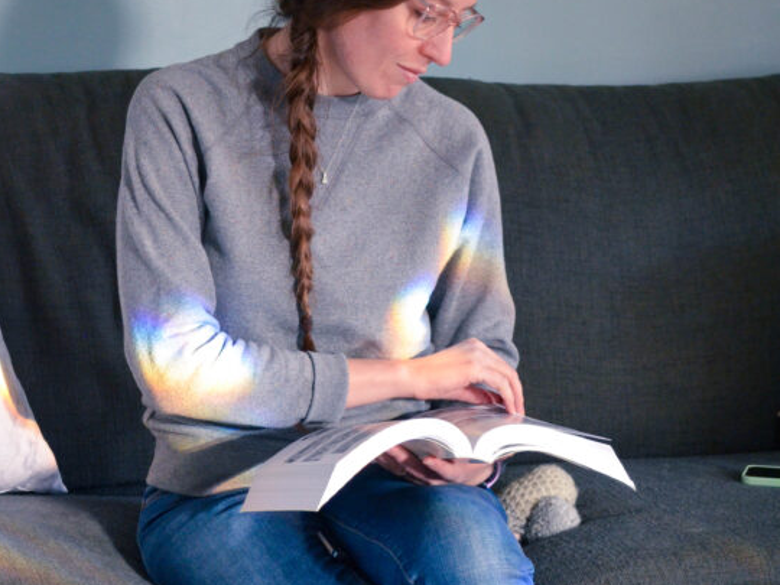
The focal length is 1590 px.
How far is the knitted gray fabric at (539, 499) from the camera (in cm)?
187.3
